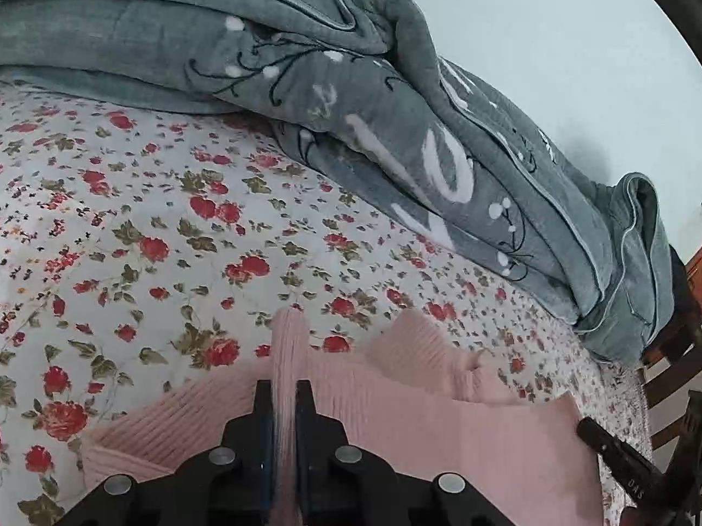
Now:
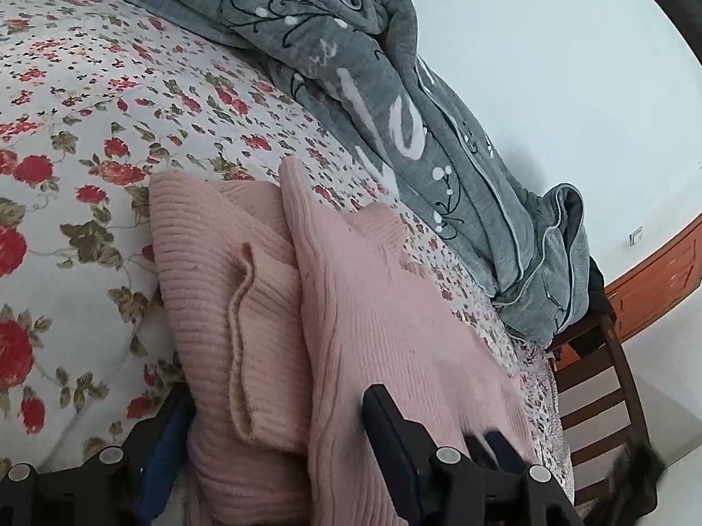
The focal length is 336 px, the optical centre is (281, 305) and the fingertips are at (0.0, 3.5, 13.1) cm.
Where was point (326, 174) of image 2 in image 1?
[351, 269]
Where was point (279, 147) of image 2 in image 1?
[283, 258]
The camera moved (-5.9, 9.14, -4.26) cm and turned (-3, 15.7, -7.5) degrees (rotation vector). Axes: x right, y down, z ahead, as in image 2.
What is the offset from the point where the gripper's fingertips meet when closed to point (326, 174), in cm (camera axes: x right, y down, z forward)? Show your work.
Same point in image 1: (351, 269)
Lens distortion: too large to triangulate
Depth by eye ~ 31.9 cm
Right of the camera ~ 4.6 cm
Down from the camera ~ -13.3 cm
Offset = (right, down, depth) - fingertips = (4.6, -13.3, 31.9) - (0.0, 3.5, 13.1) = (4.6, -16.8, 18.8) cm
Would the fingertips close on that exact spot? no
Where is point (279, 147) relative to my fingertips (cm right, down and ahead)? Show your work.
Same point in image 1: (283, 258)
Lens distortion: too large to triangulate
Depth by eye ~ 27.9 cm
Right of the camera ~ -0.1 cm
Down from the camera ~ -14.2 cm
Offset = (right, down, depth) - fingertips = (-0.1, -14.2, 27.9) - (0.0, 3.5, 13.1) = (-0.1, -17.7, 14.8) cm
Would the fingertips close on that exact spot? no
